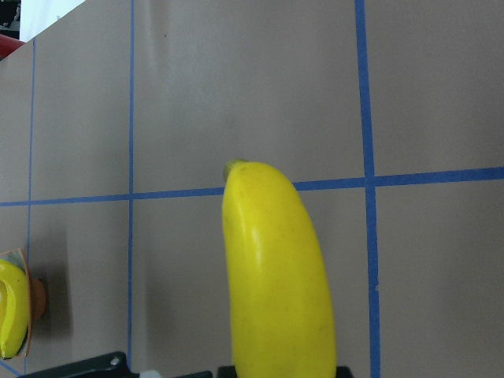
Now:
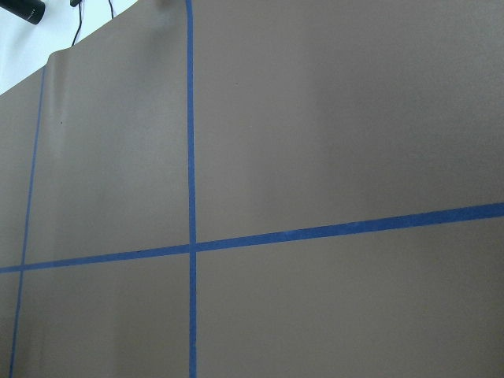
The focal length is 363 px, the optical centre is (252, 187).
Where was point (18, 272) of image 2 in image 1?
[126, 202]
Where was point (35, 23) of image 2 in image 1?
out of view
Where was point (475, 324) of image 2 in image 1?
out of view
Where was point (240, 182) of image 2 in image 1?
[445, 101]
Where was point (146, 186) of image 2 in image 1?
[295, 107]
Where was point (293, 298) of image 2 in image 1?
out of view
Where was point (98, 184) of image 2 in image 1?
[224, 106]
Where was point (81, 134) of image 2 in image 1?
[193, 47]
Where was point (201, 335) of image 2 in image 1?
[385, 277]
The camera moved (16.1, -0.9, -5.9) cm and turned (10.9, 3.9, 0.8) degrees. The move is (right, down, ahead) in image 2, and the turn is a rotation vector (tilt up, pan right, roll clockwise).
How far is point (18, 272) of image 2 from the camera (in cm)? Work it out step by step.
In image 1: (126, 202)
Lens distortion: small
Corrected for the turn = (126, 202) rotated by (-10.9, -3.9, -0.8) degrees = (94, 276)
Disparity in x = 94 − 18 = 76 px
Pixels from centre = 94 − 252 = -158 px
Depth = (focal length × move right − pixels from centre × move ahead) ÷ disparity = (363 × 16.1 − (-158) × (-5.9)) ÷ 76 = (5844.3 − 932.2) ÷ 76 = 4912.1 ÷ 76 = 64.6 cm
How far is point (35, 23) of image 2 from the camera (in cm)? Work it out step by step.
In image 1: out of view, so can't triangulate
Estimated depth ≈ 105.9 cm
